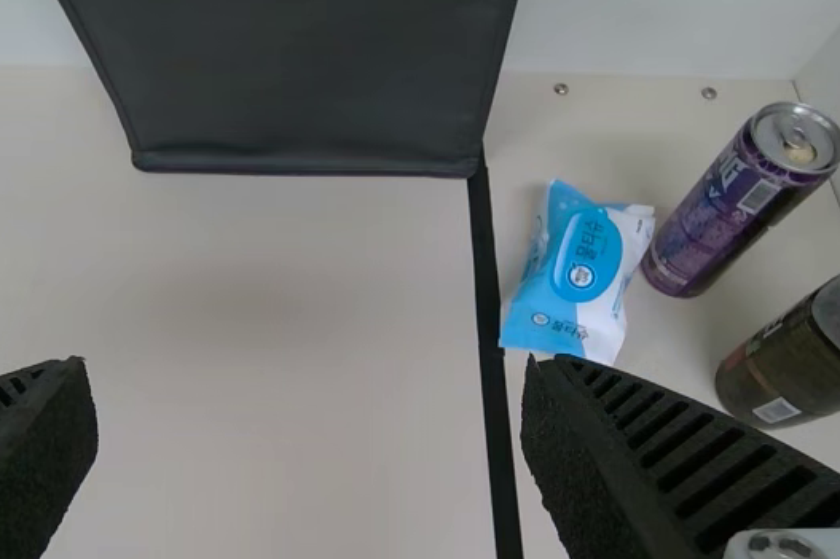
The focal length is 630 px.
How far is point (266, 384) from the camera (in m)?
0.464
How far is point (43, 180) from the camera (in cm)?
54.1
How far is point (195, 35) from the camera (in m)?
0.431
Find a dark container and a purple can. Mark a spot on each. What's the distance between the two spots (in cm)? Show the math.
Dark container: pixel (796, 373), depth ≈ 38.5 cm
Purple can: pixel (786, 152), depth ≈ 37.4 cm
Offset in the image plane ≈ 13.5 cm
Depth offset = 38.5 − 37.4 = 1.1 cm
Distance = √(offset in the image plane² + depth offset²) = √(13.5² + 1.1²) = 13.5 cm
